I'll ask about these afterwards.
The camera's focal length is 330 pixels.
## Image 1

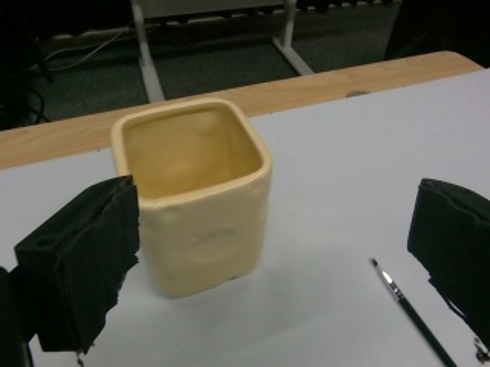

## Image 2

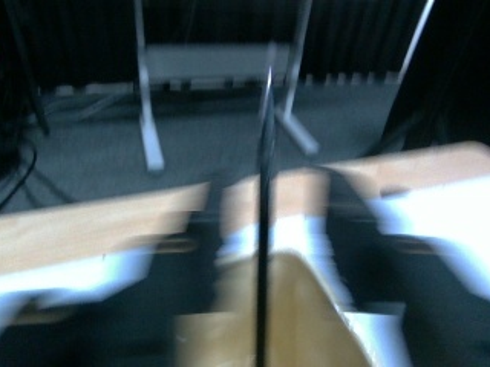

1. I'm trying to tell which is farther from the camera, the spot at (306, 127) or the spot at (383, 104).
The spot at (383, 104).
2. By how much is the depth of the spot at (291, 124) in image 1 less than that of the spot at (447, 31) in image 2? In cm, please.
78.5 centimetres.
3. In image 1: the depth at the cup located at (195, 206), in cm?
16.8 centimetres.
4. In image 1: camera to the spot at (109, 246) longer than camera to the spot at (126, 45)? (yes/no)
No.
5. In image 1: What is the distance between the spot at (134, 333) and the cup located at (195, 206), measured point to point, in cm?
12.0 centimetres.
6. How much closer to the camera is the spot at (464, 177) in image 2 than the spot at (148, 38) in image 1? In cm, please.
143.9 centimetres.
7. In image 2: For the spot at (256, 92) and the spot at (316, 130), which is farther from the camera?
The spot at (256, 92).
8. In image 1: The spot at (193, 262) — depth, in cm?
20.5 centimetres.
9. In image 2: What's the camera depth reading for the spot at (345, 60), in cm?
226.4 centimetres.
